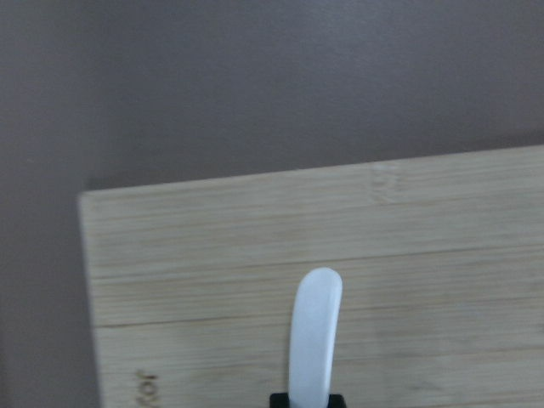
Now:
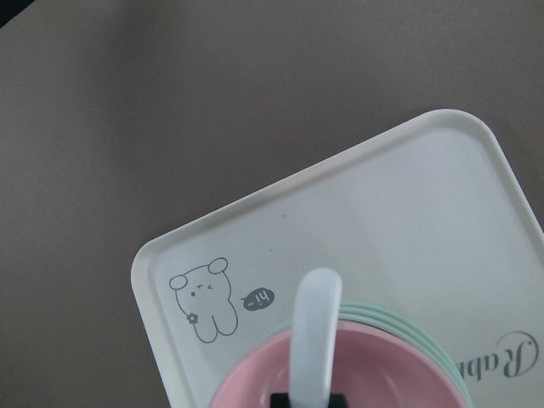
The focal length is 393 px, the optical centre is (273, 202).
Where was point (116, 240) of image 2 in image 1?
out of view
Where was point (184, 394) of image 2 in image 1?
out of view
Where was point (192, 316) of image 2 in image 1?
out of view
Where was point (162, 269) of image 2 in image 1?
out of view
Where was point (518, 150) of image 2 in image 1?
out of view
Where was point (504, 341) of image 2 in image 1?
out of view
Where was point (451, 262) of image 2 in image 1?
out of view
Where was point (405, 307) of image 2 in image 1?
out of view
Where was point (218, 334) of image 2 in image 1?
out of view
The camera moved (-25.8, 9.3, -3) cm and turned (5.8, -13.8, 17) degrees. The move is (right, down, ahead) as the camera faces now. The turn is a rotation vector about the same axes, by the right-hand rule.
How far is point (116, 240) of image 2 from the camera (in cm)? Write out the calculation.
In image 1: out of view, so can't triangulate
Estimated depth ≈ 37.1 cm
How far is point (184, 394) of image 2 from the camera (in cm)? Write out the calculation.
In image 1: out of view, so can't triangulate
Estimated depth ≈ 33.9 cm
